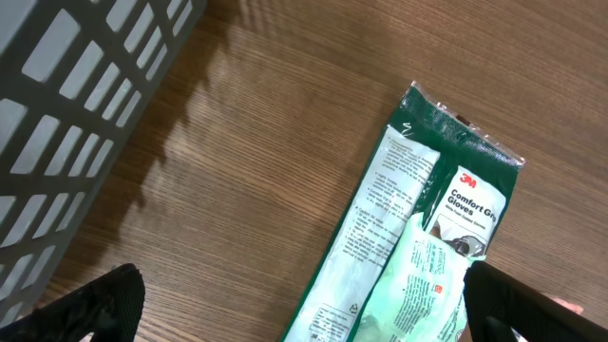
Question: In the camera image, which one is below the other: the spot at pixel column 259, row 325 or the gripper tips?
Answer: The spot at pixel column 259, row 325.

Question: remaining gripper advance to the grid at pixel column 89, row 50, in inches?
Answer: 2.9 inches.

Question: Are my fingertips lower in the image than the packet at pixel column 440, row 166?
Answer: Yes.

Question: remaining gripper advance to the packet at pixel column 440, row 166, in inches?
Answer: 6.8 inches.

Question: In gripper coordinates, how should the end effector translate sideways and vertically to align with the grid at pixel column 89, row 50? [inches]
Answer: 3.7 inches left, 2.4 inches up.

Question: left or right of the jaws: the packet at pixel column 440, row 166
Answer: Right.

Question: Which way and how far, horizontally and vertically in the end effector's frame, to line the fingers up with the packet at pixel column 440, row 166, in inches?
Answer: 4.7 inches right, 1.7 inches down.

